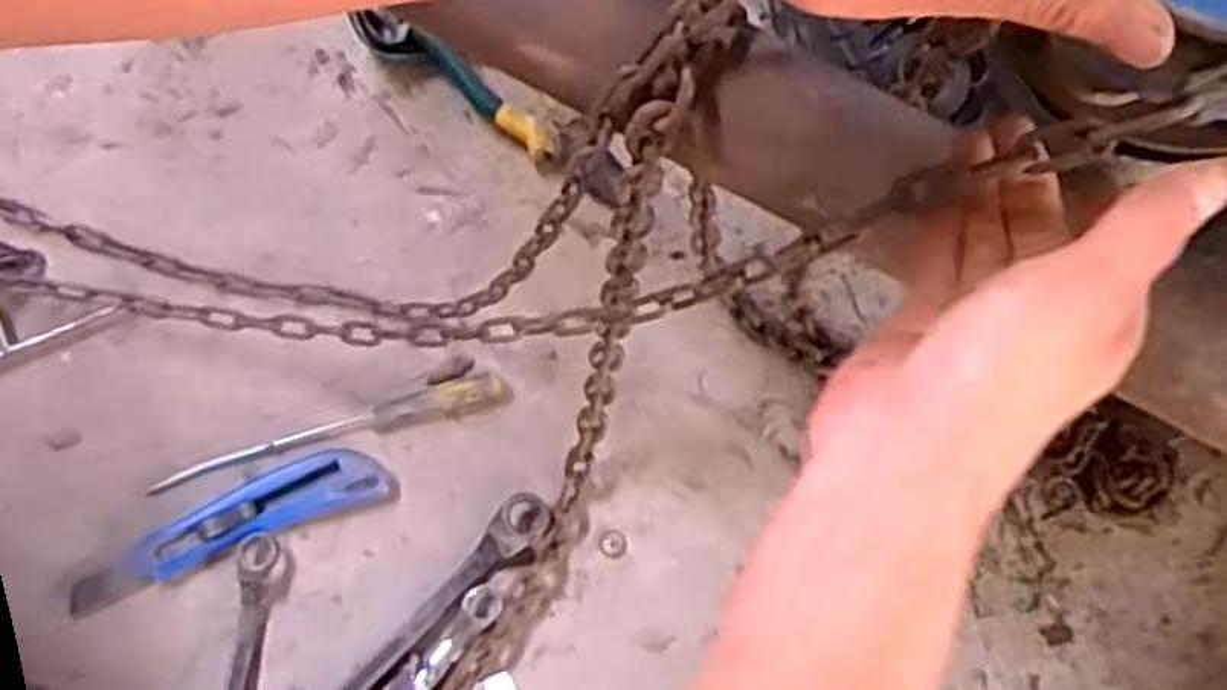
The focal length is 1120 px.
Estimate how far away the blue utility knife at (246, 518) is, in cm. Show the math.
Edge pixels: (71, 586), (385, 466)
Actual size parallel to the image plane ≈ 21.3 cm
Size in pixels = √((385 − 71)² + (586 − 466)²) = 336 px
Depth = focal length × actual size / size in pixels = 1120 × 21.3 / 336 = 71.0 cm
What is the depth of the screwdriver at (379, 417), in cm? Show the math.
Edge pixels: (154, 484), (505, 383)
Actual size parallel to the image plane ≈ 23.5 cm
Size in pixels = √((505 − 154)² + (484 − 383)²) = 365 px
Depth = focal length × actual size / size in pixels = 1120 × 23.5 / 365 = 72.1 cm
